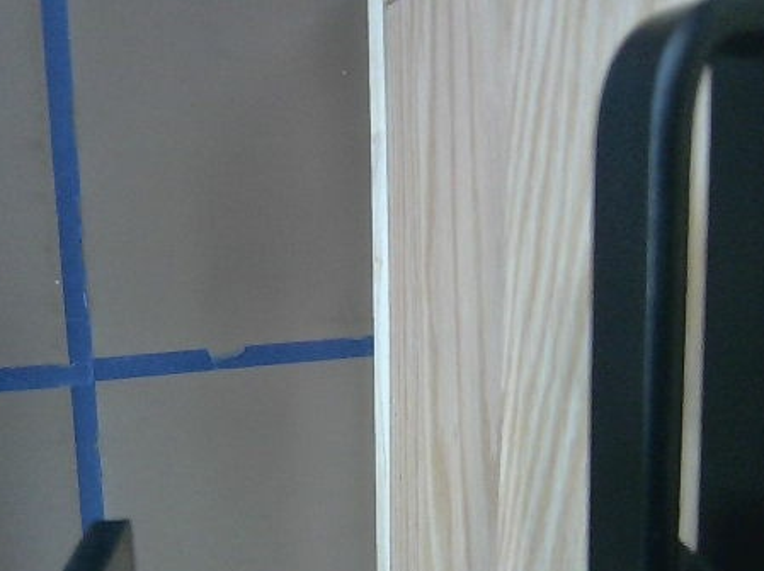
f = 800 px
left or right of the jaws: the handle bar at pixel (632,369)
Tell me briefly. Right, that's it.
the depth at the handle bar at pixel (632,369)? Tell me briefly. 0.118 metres, roughly.
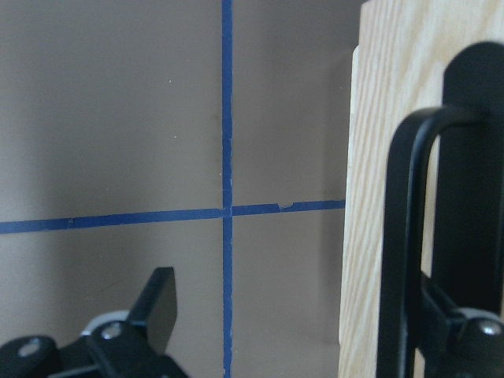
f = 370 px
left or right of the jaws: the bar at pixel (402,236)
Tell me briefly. Right, that's it.
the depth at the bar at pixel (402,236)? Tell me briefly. 0.121 metres, roughly.
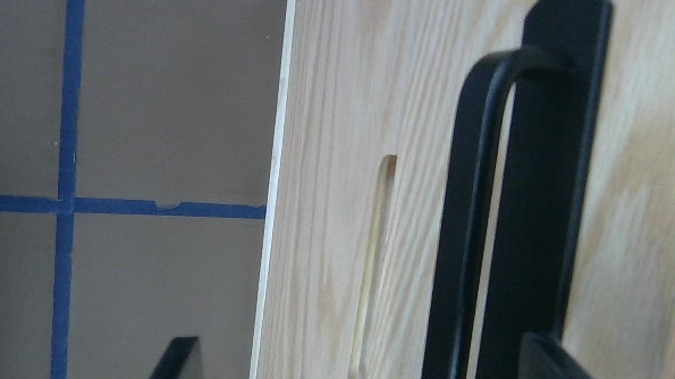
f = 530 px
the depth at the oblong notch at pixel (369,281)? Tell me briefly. 0.261 metres, roughly.
